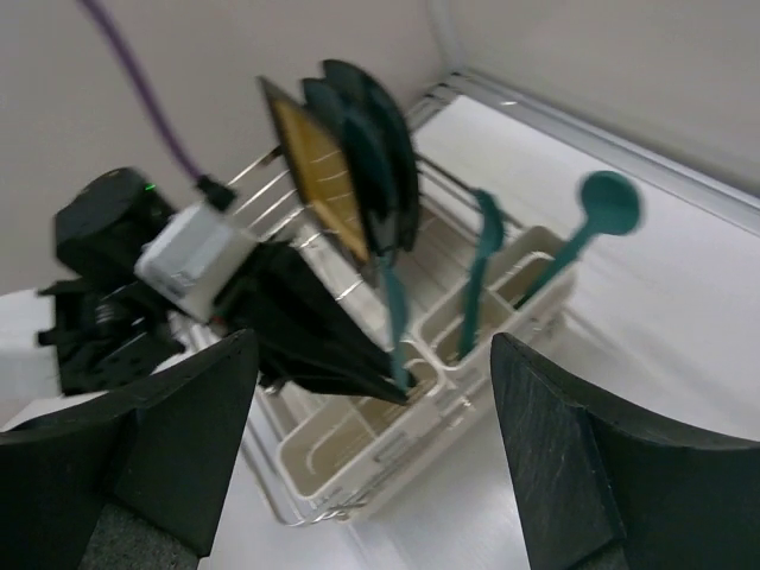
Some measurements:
[INFO] TCP advance needed to reach the teal utensil near (x=610, y=201): 138 mm
[INFO] distance, fingertips to the slim teal-green utensil handle near (x=399, y=377): 152 mm
[INFO] lateral gap from the fingertips to the teal utensil near (x=610, y=201): 139 mm to the right
